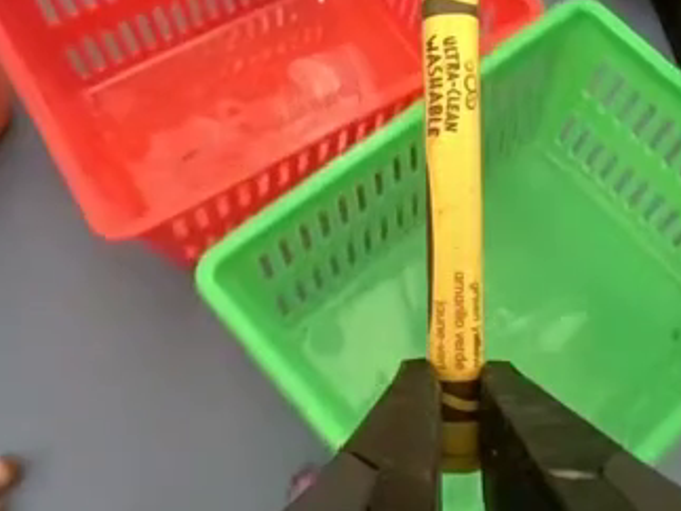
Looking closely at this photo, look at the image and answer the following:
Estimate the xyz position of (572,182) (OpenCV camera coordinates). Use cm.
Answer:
(8.7, -2.7, 25.2)

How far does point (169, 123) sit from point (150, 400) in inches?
4.14

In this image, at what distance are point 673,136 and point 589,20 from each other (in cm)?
4.6

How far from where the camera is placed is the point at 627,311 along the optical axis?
0.753 feet

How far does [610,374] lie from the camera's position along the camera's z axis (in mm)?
220

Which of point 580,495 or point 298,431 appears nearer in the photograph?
point 580,495

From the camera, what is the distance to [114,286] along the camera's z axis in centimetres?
24.2

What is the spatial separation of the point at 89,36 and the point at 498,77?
14.9 cm

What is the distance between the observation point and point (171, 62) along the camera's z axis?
10.91 inches

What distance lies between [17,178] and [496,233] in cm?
17.6

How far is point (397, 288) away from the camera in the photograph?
236mm

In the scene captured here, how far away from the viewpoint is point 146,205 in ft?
0.83

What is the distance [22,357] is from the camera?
0.760 feet

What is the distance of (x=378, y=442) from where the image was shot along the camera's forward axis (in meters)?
0.08

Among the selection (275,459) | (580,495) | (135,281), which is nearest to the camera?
(580,495)

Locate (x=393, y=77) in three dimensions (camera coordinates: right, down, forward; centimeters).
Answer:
(2.1, -7.1, 27.5)

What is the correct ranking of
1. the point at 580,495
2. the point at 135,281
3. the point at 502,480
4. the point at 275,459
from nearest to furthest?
the point at 580,495, the point at 502,480, the point at 275,459, the point at 135,281

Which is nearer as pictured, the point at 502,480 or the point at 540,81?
the point at 502,480

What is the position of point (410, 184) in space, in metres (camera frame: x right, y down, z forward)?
(0.023, -0.022, 0.220)

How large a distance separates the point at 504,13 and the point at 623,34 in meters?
0.04

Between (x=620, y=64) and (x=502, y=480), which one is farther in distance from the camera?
(x=620, y=64)

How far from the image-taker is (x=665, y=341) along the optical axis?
22.4 centimetres
